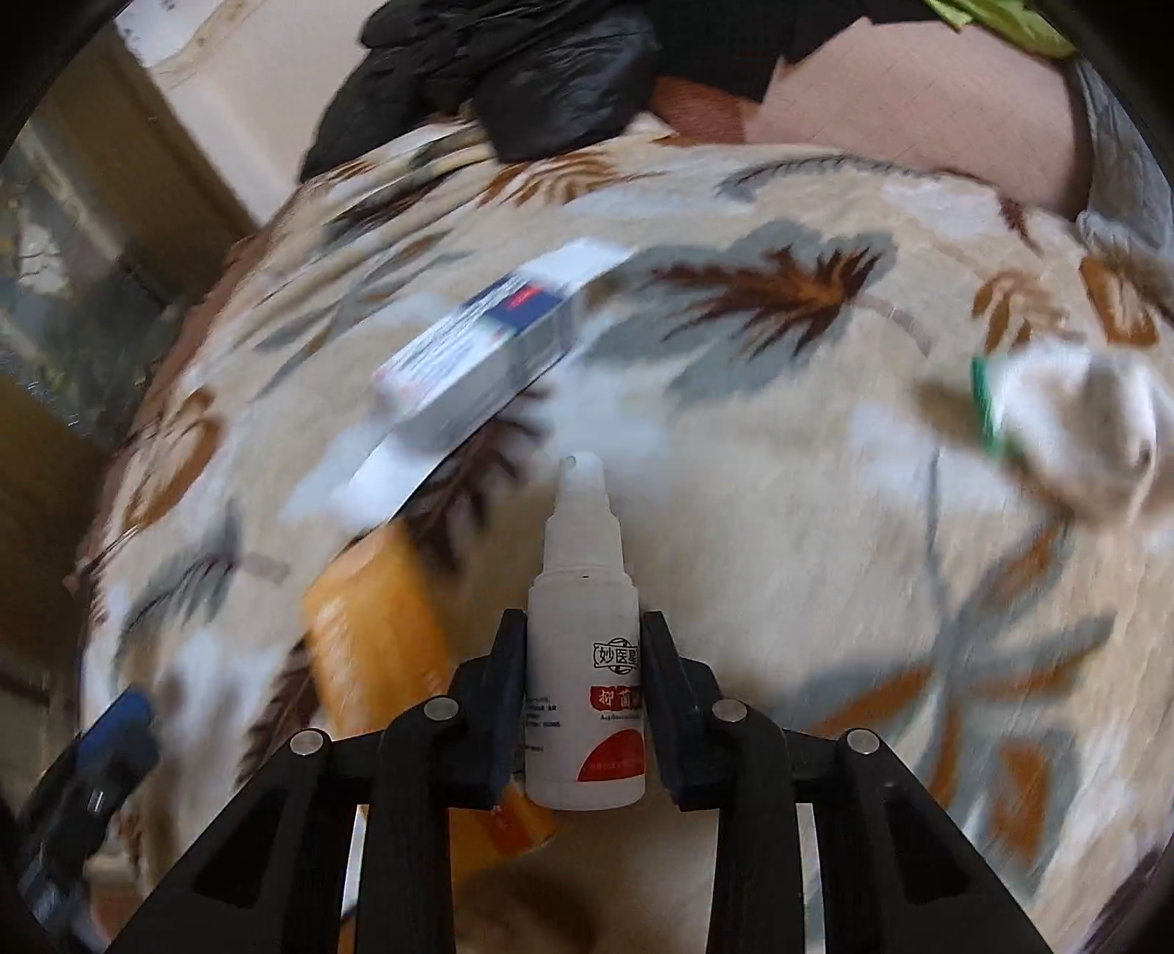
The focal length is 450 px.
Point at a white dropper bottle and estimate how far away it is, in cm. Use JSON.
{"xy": [581, 588], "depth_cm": 10.9}
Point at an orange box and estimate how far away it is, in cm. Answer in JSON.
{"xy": [376, 618], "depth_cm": 11.8}
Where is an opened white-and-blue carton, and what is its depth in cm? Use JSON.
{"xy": [485, 345], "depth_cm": 14.0}
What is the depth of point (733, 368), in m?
0.155
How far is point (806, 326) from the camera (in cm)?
15.5
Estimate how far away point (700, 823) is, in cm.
9.5
